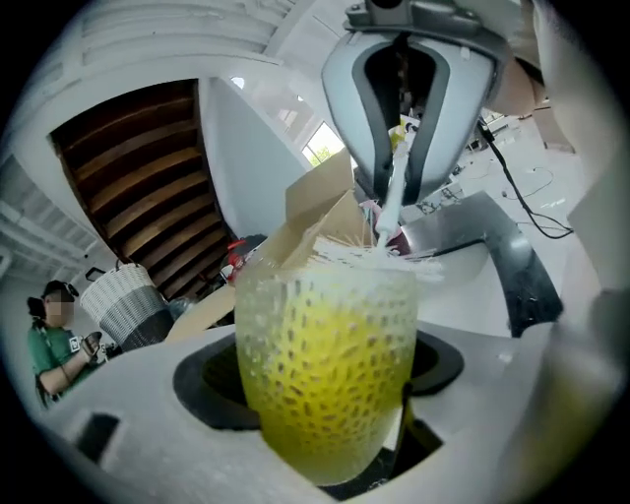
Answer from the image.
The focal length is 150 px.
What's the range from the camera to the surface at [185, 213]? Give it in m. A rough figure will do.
1.3
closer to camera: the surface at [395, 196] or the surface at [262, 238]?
surface at [395, 196]
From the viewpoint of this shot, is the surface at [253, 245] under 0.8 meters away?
no
